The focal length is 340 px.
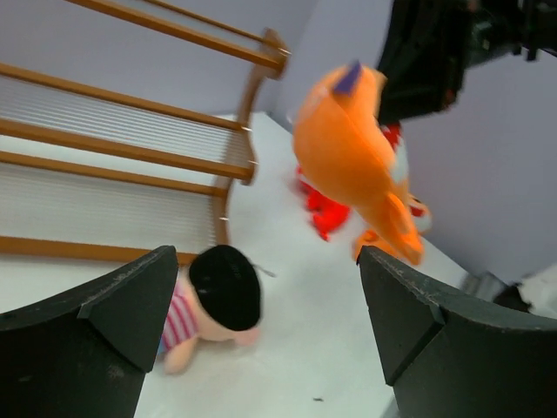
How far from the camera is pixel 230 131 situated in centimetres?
52.0

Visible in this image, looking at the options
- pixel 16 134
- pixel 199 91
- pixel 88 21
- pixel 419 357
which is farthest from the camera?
pixel 199 91

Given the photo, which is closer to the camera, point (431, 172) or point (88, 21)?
point (88, 21)

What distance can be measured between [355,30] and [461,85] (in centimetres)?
63.3

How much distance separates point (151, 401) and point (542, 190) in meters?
0.790

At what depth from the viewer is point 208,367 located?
1.294ft

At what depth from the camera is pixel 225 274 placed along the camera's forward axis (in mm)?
381

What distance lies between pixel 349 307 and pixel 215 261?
0.268 m

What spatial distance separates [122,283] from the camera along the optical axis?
10.1cm

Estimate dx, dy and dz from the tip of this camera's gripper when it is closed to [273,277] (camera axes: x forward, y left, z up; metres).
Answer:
(0.389, 0.006, -0.084)

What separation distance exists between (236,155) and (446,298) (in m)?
0.424

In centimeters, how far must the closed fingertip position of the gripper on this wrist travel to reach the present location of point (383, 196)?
18.2

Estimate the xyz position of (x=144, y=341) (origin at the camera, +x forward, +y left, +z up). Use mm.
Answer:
(116, 47, -44)

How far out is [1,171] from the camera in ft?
1.569

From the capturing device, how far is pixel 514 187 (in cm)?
72.0

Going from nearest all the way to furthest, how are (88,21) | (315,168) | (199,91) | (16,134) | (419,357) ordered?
(419,357), (315,168), (16,134), (88,21), (199,91)

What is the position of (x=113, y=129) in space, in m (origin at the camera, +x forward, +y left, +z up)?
(0.417, 0.206, 0.104)

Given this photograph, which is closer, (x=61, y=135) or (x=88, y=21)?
(x=61, y=135)

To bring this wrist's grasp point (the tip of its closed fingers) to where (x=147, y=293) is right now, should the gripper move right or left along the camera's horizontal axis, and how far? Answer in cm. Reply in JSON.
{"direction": "left", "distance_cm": 4.1}

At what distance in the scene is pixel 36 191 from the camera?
0.478m

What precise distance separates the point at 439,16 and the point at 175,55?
0.563 m

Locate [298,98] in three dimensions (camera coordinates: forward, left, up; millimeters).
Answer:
(999, -53, 338)

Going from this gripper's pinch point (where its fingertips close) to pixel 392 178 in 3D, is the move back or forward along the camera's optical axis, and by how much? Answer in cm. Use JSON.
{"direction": "forward", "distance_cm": 13.7}

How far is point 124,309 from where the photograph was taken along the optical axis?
0.102 m

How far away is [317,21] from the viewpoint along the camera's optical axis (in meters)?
0.896

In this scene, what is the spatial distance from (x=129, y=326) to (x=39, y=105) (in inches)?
15.73

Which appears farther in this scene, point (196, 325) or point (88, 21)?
point (88, 21)
